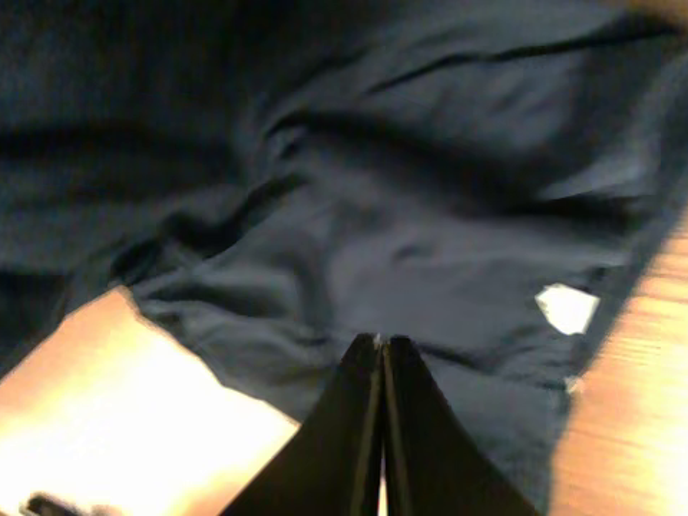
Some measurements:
Between the surface at [92, 333] and the surface at [207, 363], which is at greater depth?
The surface at [92, 333].
So how far away from us is the surface at [582, 123] in this picture?
19 centimetres.
Answer this for the image: the surface at [265, 40] closer to the camera than the surface at [490, 181]? True or false?
False.
Let me know the depth of the surface at [639, 466].
21 centimetres.
Say the depth of the surface at [443, 106].
22 centimetres.
Estimate how far the surface at [582, 123] lies from the surface at [265, 40] in the physical scene.
17 centimetres.
